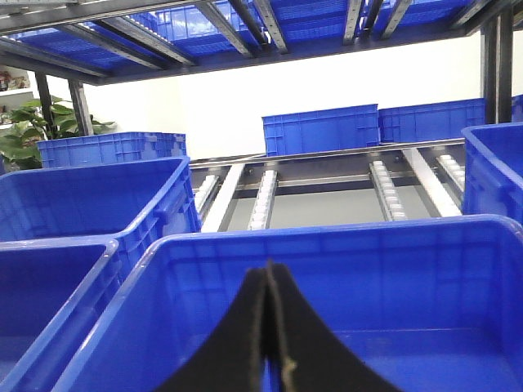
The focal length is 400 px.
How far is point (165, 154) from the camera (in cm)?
184.9
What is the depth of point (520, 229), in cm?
43.2
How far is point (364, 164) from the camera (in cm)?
115.1
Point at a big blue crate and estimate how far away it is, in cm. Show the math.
Pixel: (341, 128)
Edges: (264, 137), (377, 124)
Apparent size = sqrt((377 - 264)^2 + (137 - 124)^2) = 114 px
True size ≈ 42.4 cm
Distance from the camera = focal length * true size / apparent size = 400 * 42.4 / 114 = 148.8 cm
